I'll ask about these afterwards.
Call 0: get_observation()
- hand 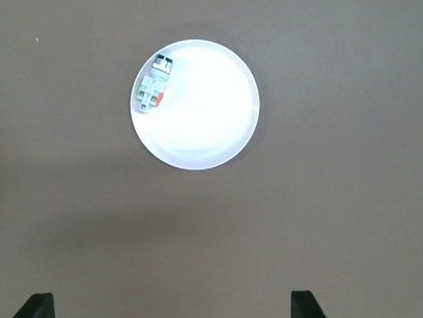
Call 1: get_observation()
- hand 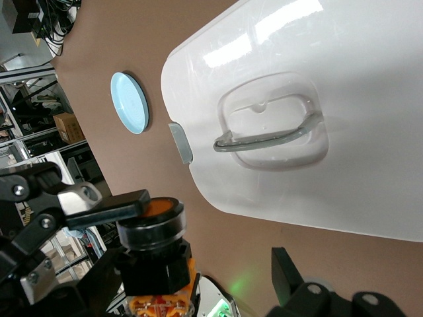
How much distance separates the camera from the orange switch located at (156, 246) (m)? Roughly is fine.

0.15m.

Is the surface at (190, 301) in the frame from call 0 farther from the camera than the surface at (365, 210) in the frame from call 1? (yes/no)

Yes.

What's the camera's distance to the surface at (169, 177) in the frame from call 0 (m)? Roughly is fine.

0.60m.

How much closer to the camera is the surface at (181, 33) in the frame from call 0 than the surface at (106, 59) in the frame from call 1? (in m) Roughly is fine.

0.21m.

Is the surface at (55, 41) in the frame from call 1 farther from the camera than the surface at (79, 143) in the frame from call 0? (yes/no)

Yes.

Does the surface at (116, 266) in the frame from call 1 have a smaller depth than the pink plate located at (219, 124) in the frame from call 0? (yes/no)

Yes.

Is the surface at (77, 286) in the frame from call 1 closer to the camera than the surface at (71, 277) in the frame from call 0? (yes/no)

Yes.

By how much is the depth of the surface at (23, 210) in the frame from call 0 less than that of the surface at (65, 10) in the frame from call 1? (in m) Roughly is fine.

0.21m.

